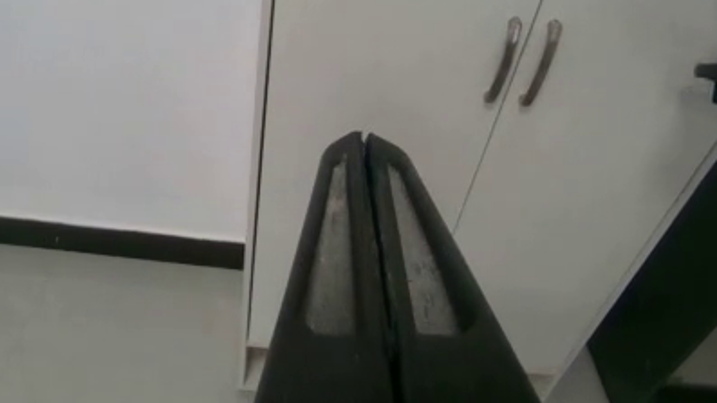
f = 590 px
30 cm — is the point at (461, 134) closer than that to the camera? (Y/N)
N.
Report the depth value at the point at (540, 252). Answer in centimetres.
70.6
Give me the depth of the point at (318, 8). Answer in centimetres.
48.5
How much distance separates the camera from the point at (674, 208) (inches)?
26.0
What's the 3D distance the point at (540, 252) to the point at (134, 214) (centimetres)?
65.4
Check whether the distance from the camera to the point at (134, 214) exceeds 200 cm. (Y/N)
N.
